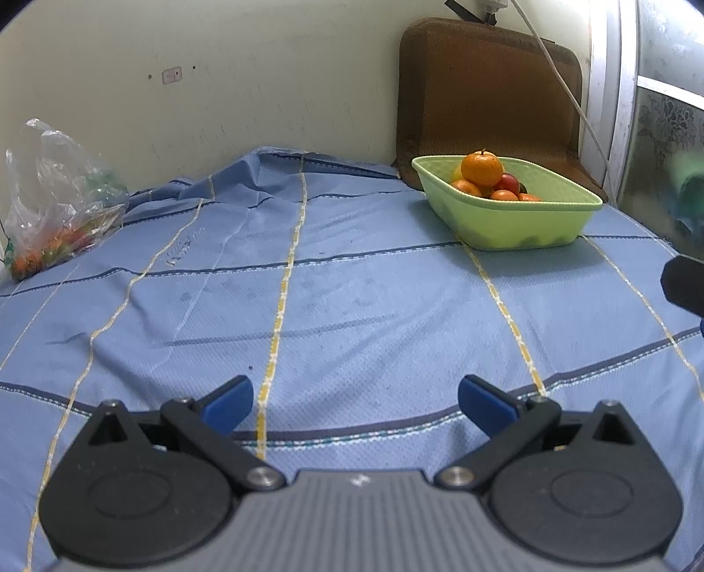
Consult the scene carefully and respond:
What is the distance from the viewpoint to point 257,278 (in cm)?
26.1

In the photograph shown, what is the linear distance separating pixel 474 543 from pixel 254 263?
0.276 meters

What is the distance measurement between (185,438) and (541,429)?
0.094m

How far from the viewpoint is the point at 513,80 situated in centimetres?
41.2

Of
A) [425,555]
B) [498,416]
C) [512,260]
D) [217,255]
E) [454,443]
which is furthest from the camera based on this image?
[217,255]

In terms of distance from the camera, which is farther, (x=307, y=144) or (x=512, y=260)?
(x=307, y=144)

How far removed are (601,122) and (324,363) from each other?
68.8 cm

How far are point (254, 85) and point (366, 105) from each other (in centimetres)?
18.0

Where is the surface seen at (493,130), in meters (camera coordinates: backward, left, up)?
(-0.470, -0.227, 0.294)

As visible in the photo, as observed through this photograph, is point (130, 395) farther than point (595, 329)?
No

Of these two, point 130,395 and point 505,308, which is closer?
point 130,395

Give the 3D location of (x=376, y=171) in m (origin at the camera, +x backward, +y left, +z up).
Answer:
(-0.482, -0.025, 0.204)

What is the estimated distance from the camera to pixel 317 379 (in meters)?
0.176

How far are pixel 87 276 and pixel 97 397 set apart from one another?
0.209 metres

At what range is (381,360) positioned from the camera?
7.38 inches

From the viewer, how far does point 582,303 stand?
22.1cm

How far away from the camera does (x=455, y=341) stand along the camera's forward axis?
0.199 meters

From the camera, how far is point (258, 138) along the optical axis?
0.456 m

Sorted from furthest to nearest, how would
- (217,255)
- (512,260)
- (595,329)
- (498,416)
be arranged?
(217,255) → (512,260) → (595,329) → (498,416)

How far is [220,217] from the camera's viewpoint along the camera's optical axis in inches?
14.81

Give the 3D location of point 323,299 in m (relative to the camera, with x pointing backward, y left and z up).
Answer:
(-0.236, 0.027, 0.002)

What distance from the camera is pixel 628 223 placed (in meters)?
0.347

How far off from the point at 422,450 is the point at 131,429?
12.6 cm
